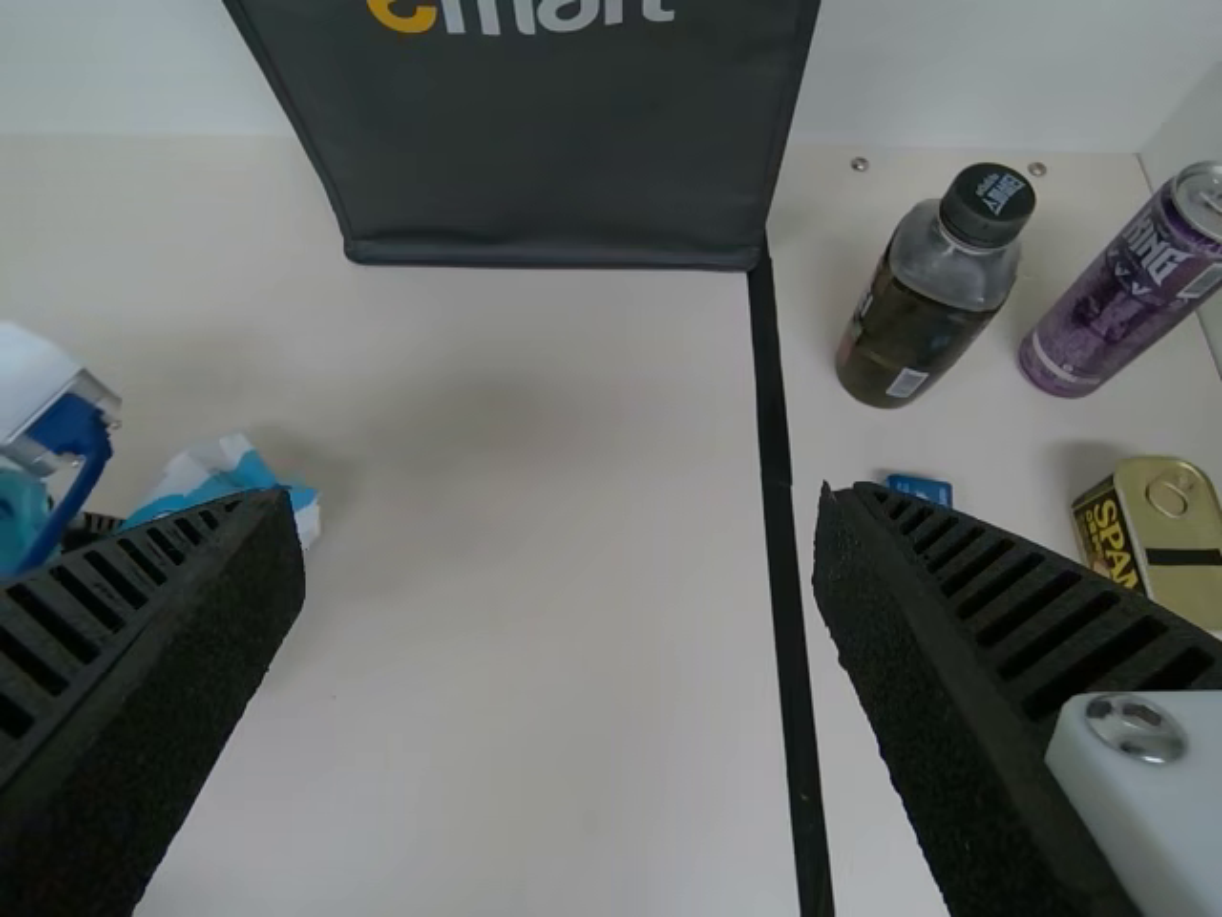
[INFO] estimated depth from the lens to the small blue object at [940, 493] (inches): 18
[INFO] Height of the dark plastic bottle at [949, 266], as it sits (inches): 7
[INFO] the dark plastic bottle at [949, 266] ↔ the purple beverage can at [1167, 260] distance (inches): 5
